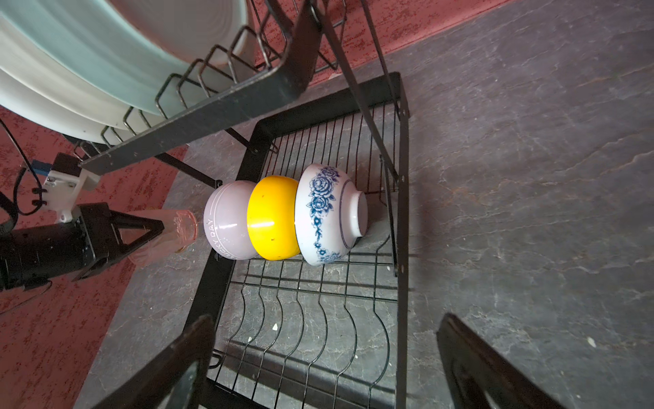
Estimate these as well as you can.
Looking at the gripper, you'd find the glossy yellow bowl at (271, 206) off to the left in this shot.
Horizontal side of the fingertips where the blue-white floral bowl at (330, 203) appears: right
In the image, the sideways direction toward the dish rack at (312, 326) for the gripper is left.
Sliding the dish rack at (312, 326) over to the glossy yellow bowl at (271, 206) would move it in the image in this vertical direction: up.
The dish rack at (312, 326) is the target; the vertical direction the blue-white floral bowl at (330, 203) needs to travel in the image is down.
